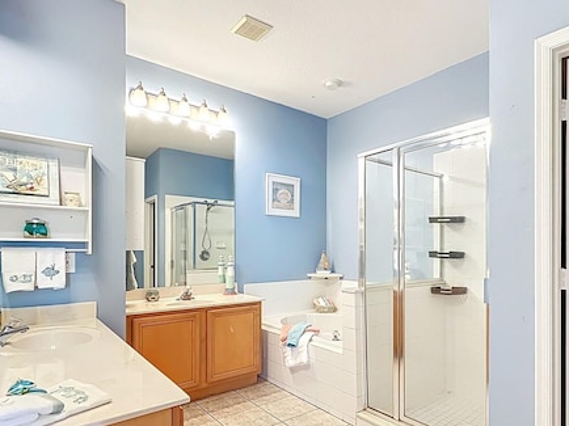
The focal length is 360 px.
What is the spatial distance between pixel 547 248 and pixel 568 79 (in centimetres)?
75

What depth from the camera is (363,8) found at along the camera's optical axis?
7.57 ft

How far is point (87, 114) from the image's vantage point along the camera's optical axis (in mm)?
2372

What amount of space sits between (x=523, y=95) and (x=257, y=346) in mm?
2600

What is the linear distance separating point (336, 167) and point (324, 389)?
91.4 inches

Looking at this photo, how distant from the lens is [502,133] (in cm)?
154

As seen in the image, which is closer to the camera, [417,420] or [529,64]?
[529,64]

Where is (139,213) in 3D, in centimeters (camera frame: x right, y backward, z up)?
(-108, -293, -2)

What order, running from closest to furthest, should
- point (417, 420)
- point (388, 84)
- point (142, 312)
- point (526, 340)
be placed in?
point (526, 340) < point (417, 420) < point (142, 312) < point (388, 84)

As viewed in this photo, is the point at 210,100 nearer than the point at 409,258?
No

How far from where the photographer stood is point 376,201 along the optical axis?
2.76m

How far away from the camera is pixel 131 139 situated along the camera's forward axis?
3.05m

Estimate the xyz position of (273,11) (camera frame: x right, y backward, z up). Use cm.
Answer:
(-4, -240, 124)

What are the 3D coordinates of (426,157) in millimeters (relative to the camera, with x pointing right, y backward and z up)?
(1054, -2544, 397)

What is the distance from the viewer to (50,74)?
2.29 m

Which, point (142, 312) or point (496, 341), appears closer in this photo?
point (496, 341)

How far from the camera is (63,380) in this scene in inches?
46.0

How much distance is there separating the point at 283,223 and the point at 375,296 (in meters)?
1.44

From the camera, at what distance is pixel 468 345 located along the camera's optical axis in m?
2.46

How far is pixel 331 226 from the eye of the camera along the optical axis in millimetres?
3925

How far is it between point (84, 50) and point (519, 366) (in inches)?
114

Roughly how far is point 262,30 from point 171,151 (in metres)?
1.24

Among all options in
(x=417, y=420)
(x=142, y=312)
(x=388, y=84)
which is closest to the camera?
(x=417, y=420)
